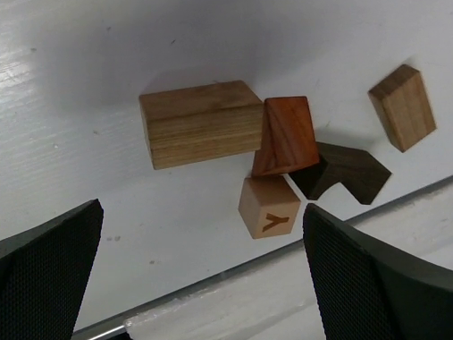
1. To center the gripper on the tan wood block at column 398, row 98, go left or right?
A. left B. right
B
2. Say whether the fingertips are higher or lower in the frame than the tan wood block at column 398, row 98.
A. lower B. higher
A
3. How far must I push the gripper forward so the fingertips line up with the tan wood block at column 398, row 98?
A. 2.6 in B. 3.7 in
B
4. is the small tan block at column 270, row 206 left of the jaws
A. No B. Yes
A
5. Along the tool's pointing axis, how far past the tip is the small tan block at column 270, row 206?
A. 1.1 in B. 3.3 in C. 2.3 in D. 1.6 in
D
